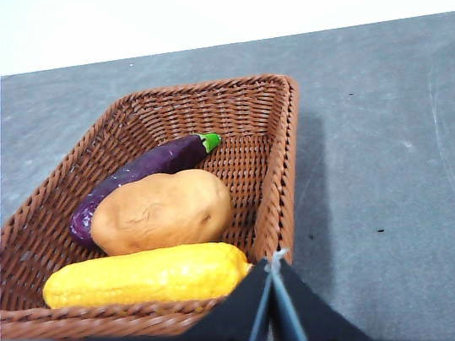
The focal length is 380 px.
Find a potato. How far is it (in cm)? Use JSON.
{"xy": [160, 210], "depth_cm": 24.1}
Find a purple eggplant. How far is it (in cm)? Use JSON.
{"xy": [181, 154], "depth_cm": 34.0}
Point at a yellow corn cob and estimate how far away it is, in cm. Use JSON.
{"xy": [190, 271], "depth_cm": 21.7}
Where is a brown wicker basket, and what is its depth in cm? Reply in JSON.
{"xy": [250, 109], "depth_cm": 40.2}
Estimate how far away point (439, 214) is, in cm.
29.2
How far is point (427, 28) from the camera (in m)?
0.610
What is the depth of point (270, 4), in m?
0.669
